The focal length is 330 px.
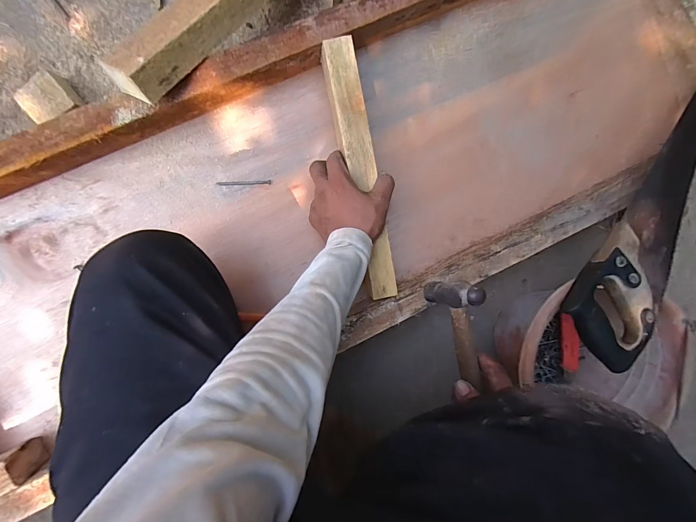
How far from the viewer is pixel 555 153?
1.768 feet

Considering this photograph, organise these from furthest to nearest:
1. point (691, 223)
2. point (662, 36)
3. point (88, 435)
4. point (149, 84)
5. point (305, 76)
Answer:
1. point (691, 223)
2. point (662, 36)
3. point (305, 76)
4. point (149, 84)
5. point (88, 435)

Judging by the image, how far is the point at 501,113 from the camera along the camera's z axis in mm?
518

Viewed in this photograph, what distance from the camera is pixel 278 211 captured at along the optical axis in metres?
0.48

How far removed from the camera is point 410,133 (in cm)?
50.4

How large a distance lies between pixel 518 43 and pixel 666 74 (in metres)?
0.25

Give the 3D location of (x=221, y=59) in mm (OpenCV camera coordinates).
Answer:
(-153, -243, 404)

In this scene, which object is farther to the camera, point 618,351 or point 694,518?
point 618,351

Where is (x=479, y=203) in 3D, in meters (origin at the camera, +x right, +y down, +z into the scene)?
(0.208, -0.090, 0.526)

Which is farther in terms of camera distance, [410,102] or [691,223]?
[691,223]

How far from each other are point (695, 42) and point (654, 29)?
0.06 meters

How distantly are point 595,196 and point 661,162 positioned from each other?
0.08m

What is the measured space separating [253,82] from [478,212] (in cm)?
37.5

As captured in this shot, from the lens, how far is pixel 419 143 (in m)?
0.51

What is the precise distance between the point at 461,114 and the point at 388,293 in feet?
0.98

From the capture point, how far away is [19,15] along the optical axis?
0.47 meters

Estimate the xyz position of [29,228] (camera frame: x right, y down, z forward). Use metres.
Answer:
(-0.415, -0.042, 0.435)

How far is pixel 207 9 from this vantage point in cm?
37.9

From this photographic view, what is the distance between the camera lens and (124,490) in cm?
17.3

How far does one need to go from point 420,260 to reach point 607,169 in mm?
351

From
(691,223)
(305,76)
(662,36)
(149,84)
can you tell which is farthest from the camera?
(691,223)

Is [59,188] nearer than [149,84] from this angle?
No

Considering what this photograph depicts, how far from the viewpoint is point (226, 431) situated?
212 millimetres
